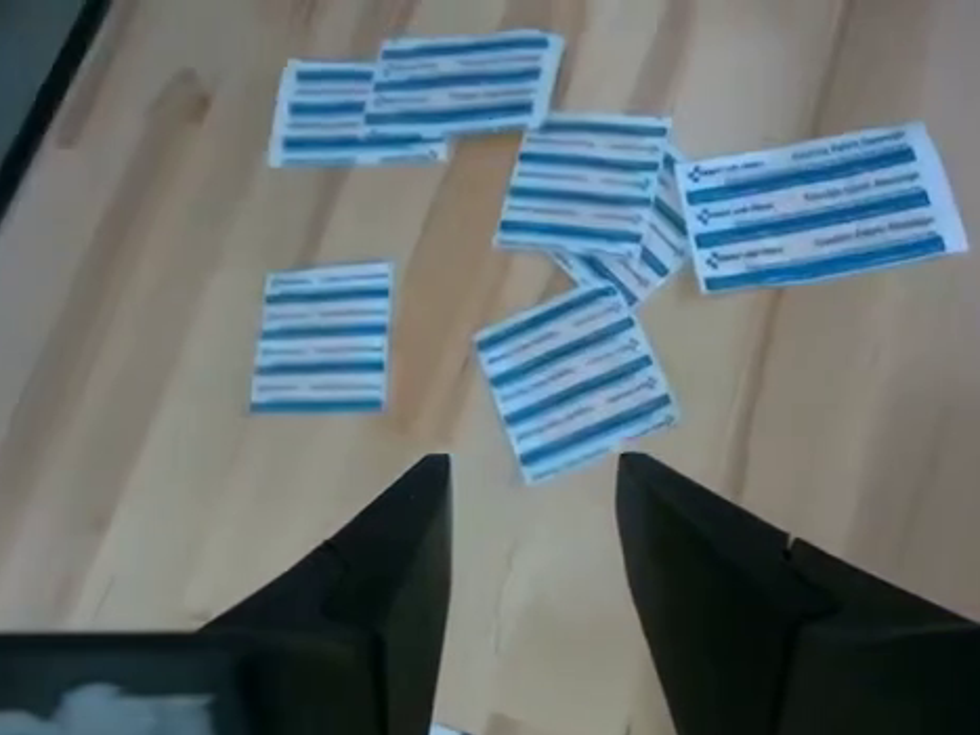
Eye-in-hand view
Question: Does a tool sliding straight from the striped packet at (324, 345) to the blue-striped packet at (580, 389) move toward the image's right edge?
Answer: yes

Question: A cursor meant for the striped packet at (324, 345) was placed on the blue-striped packet at (580, 389) by mistake. Which direction, as seen in this photo, corrects it: left or right?
Answer: left

